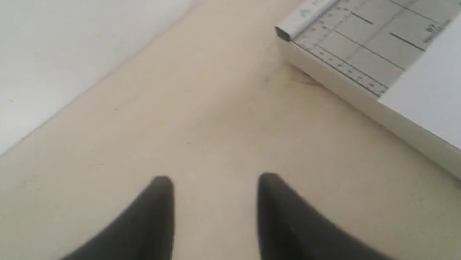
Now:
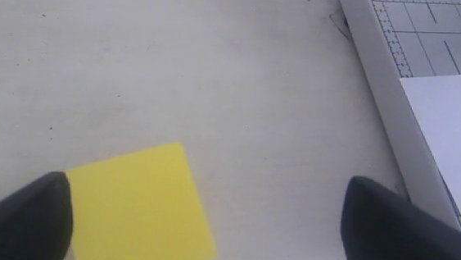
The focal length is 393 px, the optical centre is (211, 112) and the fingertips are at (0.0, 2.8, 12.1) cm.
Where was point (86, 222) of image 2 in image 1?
out of view
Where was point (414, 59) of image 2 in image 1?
[377, 71]
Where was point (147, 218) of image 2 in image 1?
out of view
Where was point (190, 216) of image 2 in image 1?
out of view
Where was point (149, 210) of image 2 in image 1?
out of view
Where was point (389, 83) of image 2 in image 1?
[375, 106]
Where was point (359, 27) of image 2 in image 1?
[317, 73]
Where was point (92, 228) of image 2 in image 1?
out of view
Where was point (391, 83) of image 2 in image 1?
[376, 106]
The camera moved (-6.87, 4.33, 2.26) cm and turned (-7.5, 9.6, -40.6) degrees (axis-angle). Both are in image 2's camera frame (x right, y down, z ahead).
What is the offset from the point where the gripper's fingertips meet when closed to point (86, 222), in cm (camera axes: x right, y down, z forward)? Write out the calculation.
Same point in image 1: out of view, so can't triangulate
Depth ≈ 17.8 cm
Right of the camera = (x − centre x) × depth / focal length = (86 − 211) × 17.8 / 393 = -5.7 cm
Down from the camera = (y − centre y) × depth / focal length = (222 − 112) × 17.8 / 393 = 5.0 cm
From the fingertips = (right, down, depth) − fingertips = (-5.7, 5.0, 17.8) − (0.0, 2.8, 12.1) = (-5.7, 2.2, 5.7) cm
Between the fingers? no
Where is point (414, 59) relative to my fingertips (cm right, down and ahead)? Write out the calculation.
Same point in image 1: (377, 71)
Lens distortion: small
With the camera's turn undone = (377, 71) rotated by (7.5, -9.6, 40.6) degrees = (314, 117)
Shift in x = 314 − 414 = -100 px
Pixels from centre = 314 − 211 = 103 px
Depth = (focal length × move right − pixels from centre × move ahead) / shift = (393 × (-6.87) − 103 × 2.26) / (-100) = (-2699.91 − 232.78) / (-100) = -2932.69 / (-100) = 29.3 cm
Right of the camera = (x − centre x) × depth / focal length = (414 − 211) × 29.3 / 393 = 15.1 cm
Down from the camera = (y − centre y) × depth / focal length = (59 − 112) × 29.3 / 393 = -4.0 cm
From the fingertips = (right, down, depth) − fingertips = (15.1, -4.0, 29.3) − (0.0, 2.8, 12.1) = (15.1, -6.8, 17.2) cm
Between the fingers? no
